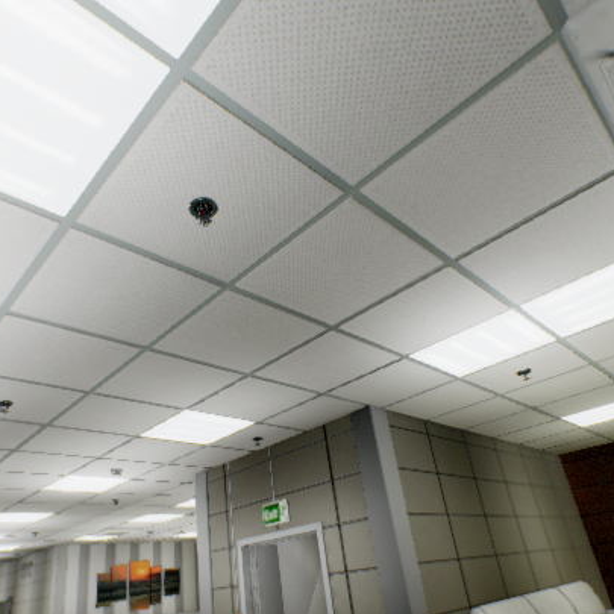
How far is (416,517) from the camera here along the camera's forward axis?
5168 mm

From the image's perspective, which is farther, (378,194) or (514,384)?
(514,384)

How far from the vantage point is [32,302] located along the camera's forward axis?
2.90 m

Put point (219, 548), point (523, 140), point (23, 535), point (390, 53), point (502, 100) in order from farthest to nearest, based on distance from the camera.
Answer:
1. point (23, 535)
2. point (219, 548)
3. point (523, 140)
4. point (502, 100)
5. point (390, 53)

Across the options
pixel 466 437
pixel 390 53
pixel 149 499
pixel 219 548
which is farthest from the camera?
pixel 149 499

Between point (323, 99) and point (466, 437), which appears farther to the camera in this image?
point (466, 437)

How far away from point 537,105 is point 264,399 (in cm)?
347

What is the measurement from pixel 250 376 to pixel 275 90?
9.15 ft

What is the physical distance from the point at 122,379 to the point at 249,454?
3.08 meters

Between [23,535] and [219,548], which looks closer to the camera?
[219,548]

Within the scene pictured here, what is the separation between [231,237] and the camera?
2.67 metres

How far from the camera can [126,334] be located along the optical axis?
11.1 feet

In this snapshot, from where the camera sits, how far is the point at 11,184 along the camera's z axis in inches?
84.8

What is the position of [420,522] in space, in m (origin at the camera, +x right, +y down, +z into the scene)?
(1.25, 2.39, 5.19)

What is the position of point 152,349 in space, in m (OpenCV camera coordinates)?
(-1.20, 0.34, 3.65)

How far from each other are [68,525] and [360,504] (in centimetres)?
818

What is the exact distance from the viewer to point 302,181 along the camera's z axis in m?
2.41

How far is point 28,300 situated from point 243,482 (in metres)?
4.50

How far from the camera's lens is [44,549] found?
13.3 meters

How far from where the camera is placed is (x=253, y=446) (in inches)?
249

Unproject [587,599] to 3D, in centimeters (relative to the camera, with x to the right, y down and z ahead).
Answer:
(416, 438, 701)

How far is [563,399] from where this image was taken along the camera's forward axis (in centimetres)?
623

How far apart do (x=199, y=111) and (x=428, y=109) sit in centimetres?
95
